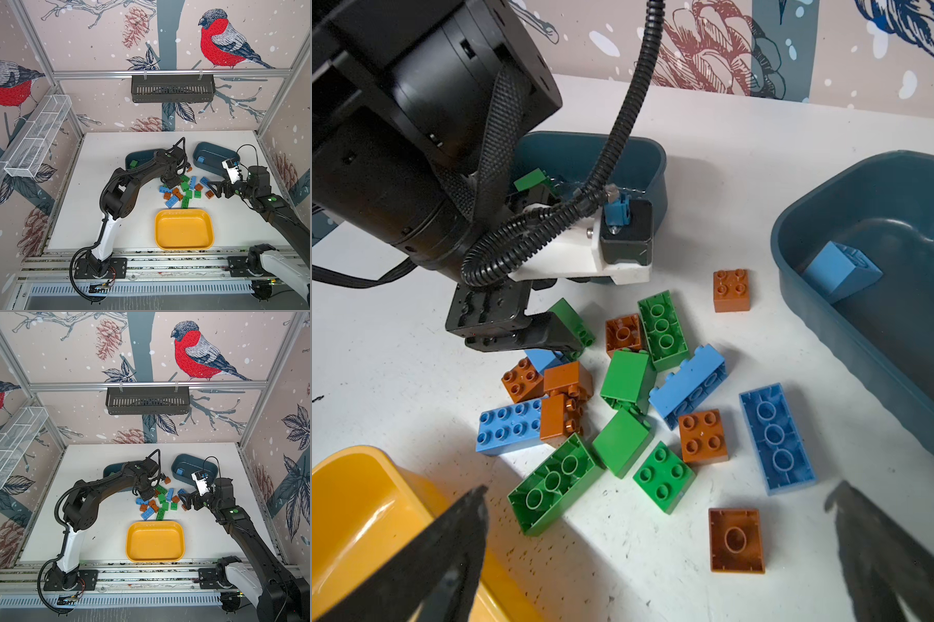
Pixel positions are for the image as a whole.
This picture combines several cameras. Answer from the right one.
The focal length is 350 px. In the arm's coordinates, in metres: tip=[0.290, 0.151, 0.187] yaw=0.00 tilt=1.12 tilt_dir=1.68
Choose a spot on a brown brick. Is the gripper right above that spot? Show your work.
Brown brick: pixel (735, 540)
Spot straight below the gripper: (713, 547)
Offset right in the image: about 0.015 m
Offset up in the image: about 0.004 m
Image right, in the arm's axes = (cos(yaw), sin(yaw)) = (cos(0.00), sin(0.00)) = (1.000, 0.000)
Image up, in the arm's axes = (-sin(yaw), cos(yaw)) = (0.000, 1.000)
Move = offset right * image right + offset up * image up = 0.015 * (1.000, 0.000) + 0.004 * (0.000, 1.000) = (0.015, 0.004) m
New position = tip + move = (0.290, 0.151) + (0.015, 0.004) = (0.305, 0.155) m
Length of the move = sqrt(0.015^2 + 0.004^2) = 0.016 m
Lined up (within 0.02 m)? 0.016 < 0.02, so yes
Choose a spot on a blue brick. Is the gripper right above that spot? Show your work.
Blue brick: pixel (841, 269)
Spot straight below the gripper: (713, 547)
Offset right in the image: about 0.122 m
Offset up in the image: about 0.173 m
Image right, in the arm's axes = (cos(yaw), sin(yaw)) = (cos(0.00), sin(0.00)) = (1.000, 0.000)
Image up, in the arm's axes = (-sin(yaw), cos(yaw)) = (0.000, 1.000)
Move = offset right * image right + offset up * image up = 0.122 * (1.000, 0.000) + 0.173 * (0.000, 1.000) = (0.122, 0.173) m
New position = tip + move = (0.290, 0.151) + (0.122, 0.173) = (0.412, 0.324) m
Length of the move = sqrt(0.122^2 + 0.173^2) = 0.212 m
Lined up (within 0.02 m)? 0.212 >= 0.02, so no
